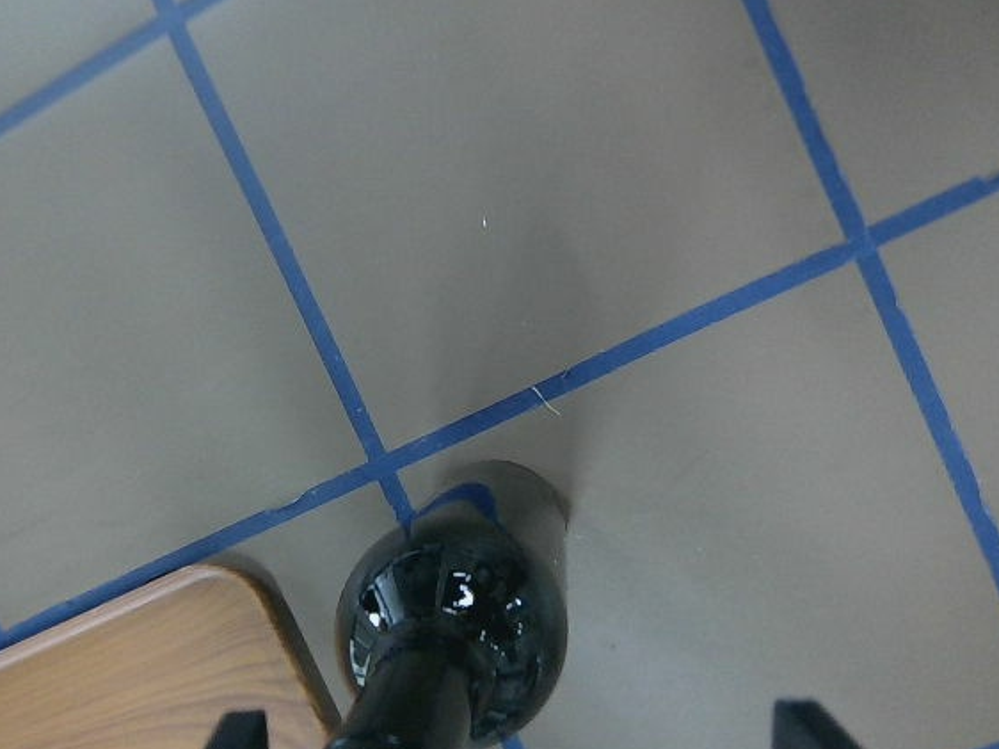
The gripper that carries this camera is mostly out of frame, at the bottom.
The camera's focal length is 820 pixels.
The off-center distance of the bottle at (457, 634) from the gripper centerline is 0.01 metres left.
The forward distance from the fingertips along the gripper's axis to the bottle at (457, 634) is 0.07 metres.
